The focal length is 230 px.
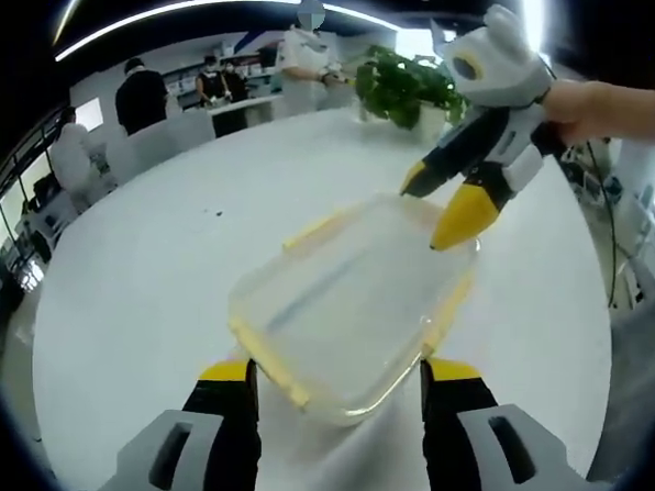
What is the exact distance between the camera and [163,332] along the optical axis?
17.7cm

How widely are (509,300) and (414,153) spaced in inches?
16.74

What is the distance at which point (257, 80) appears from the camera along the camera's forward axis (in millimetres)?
3602

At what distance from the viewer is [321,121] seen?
81.8cm

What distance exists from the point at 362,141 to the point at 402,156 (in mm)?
147

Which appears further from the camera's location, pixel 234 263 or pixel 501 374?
pixel 234 263

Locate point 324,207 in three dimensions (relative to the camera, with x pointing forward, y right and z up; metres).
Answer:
(0.322, -0.004, 0.053)

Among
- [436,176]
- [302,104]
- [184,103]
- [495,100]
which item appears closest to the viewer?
[495,100]

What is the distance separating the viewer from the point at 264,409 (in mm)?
132

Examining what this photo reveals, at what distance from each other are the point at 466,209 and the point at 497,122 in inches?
4.08

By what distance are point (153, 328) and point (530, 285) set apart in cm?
41.9

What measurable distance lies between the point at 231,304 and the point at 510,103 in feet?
0.936

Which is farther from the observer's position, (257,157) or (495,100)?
(257,157)

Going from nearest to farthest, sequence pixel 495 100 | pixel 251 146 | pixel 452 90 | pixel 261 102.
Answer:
pixel 495 100 < pixel 452 90 < pixel 251 146 < pixel 261 102

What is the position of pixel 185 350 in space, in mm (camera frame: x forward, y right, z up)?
(164, -128, -92)

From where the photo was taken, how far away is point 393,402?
0.131 m

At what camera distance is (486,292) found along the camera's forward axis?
196 millimetres

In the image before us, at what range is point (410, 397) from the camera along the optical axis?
0.434 feet

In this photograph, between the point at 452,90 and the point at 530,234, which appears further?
the point at 452,90

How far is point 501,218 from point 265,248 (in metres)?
0.353

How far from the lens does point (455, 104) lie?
1.650 feet

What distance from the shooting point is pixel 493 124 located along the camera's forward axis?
0.141 m

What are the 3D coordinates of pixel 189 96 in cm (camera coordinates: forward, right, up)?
(321.0, -268.1, 287.4)
